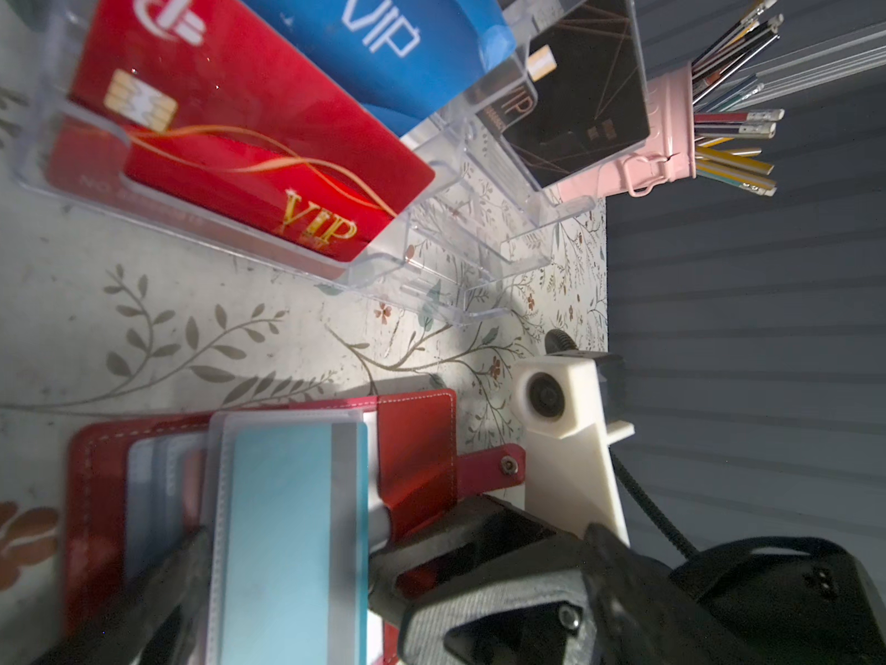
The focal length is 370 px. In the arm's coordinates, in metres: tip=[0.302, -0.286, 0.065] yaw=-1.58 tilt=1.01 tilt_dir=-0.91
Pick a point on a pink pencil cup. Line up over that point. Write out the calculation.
Pink pencil cup: at (661, 162)
Spot straight below the gripper: (301, 515)
Gap right in the picture ≈ 0.332 m
Gap up in the picture ≈ 0.216 m
Picture right, in the arm's axes = (cos(yaw), sin(yaw)) = (cos(-1.58), sin(-1.58)) = (-0.009, -1.000)
Picture up, in the arm's axes = (-sin(yaw), cos(yaw)) = (1.000, -0.009)
Move = gap right × picture right + gap up × picture up = 0.332 × (-0.009, -1.000) + 0.216 × (1.000, -0.009) = (0.213, -0.334) m
New position = tip + move = (0.302, -0.286) + (0.213, -0.334) = (0.515, -0.620) m
Distance to move = √(0.213² + (-0.334)²) = 0.396 m
Lined up before the move (within 0.02 m)? 0.396 ≥ 0.02, so no
